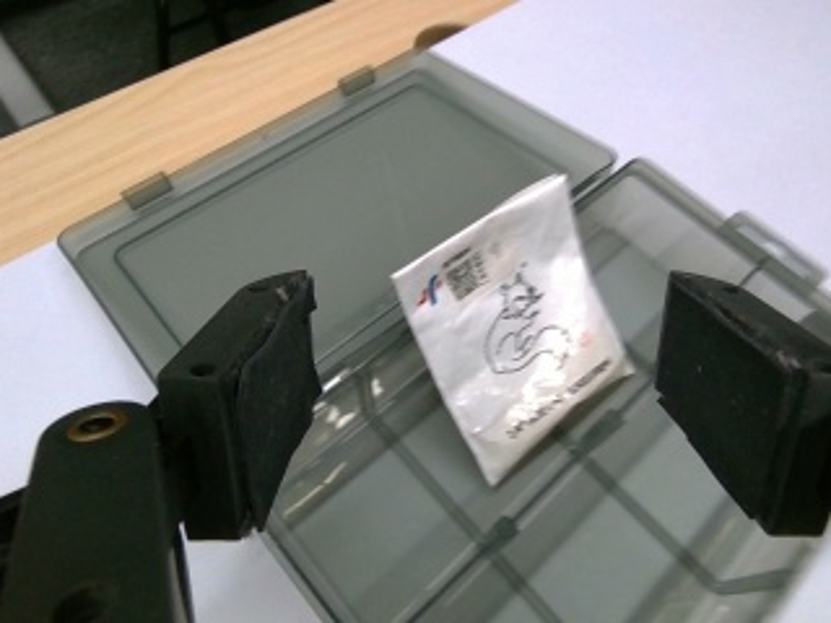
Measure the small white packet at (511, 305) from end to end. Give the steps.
True size ≈ 7.5 cm
Opposite edges: (475, 225), (561, 416)
Apparent size = √((561 - 475)² + (416 - 225)²) = 209 px
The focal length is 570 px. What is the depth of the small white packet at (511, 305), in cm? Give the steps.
Distance = focal length × true size / apparent size = 570 × 7.5 / 209 = 20.5 cm
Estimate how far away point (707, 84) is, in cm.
32.8
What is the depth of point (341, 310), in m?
0.226
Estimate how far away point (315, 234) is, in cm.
24.4
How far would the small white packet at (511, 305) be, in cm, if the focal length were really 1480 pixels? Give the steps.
Distance = focal length × true size / apparent size = 1480 × 7.5 / 209 = 53.1 cm
